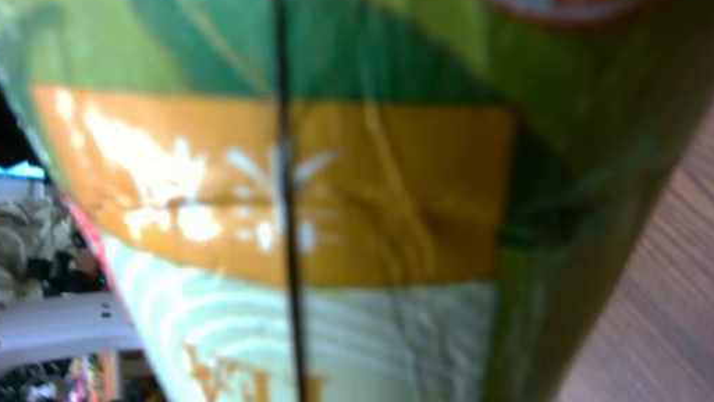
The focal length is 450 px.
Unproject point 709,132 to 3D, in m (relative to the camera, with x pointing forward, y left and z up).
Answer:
(0.269, -0.211, 0.041)

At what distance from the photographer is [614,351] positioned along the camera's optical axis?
0.953 feet

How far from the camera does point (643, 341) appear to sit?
0.912 feet

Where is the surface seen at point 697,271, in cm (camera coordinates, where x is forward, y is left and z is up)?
(26.2, -20.0, -4.2)

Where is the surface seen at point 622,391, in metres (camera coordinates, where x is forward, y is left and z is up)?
(0.283, -0.168, -0.121)

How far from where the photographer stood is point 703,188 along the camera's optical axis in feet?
0.875

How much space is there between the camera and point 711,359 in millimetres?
250

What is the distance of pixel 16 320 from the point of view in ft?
1.449

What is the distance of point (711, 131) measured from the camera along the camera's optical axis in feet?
0.878

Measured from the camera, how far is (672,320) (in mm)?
268

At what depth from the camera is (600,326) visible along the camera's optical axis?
0.980ft

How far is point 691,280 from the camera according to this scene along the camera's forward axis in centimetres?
26.4
